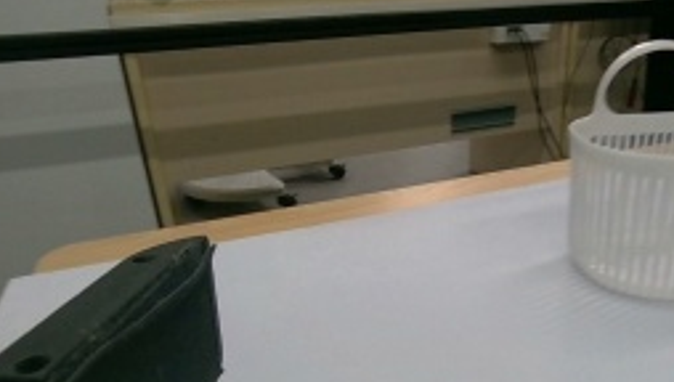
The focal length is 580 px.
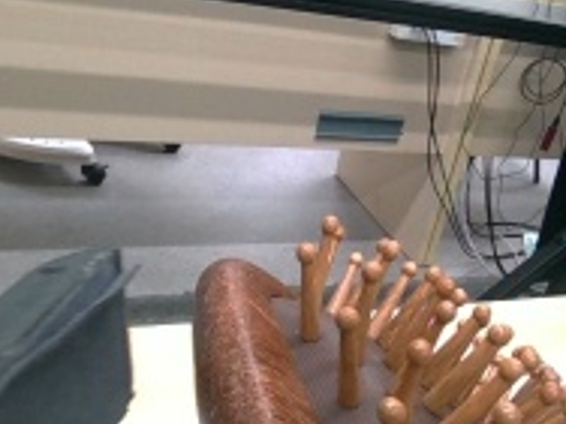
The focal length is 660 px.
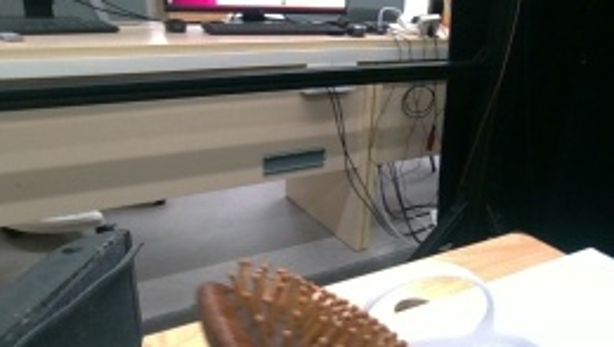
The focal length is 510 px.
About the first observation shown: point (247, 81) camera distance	1.5 meters
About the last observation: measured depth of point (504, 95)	1.4 meters
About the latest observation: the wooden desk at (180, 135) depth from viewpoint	1.4 meters
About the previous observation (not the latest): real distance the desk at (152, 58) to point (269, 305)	1.2 meters
